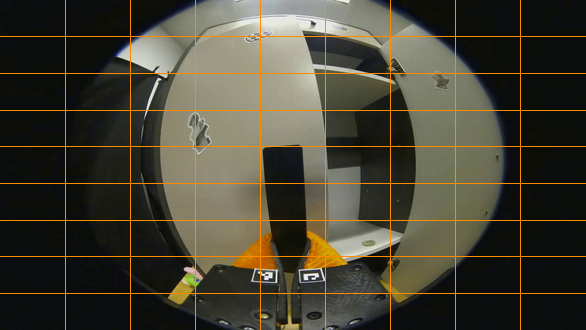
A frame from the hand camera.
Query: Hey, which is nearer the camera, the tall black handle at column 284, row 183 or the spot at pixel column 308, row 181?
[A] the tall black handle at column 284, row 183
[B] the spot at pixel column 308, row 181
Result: A
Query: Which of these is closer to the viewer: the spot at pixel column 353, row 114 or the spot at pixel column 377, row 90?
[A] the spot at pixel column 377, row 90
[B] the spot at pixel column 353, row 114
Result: A
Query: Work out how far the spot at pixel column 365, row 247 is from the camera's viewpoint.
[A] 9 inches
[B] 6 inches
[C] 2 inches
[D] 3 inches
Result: A
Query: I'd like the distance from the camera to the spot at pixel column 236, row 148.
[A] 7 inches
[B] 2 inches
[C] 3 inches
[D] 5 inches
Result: A
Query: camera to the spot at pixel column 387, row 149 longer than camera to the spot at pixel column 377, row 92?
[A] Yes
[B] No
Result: A
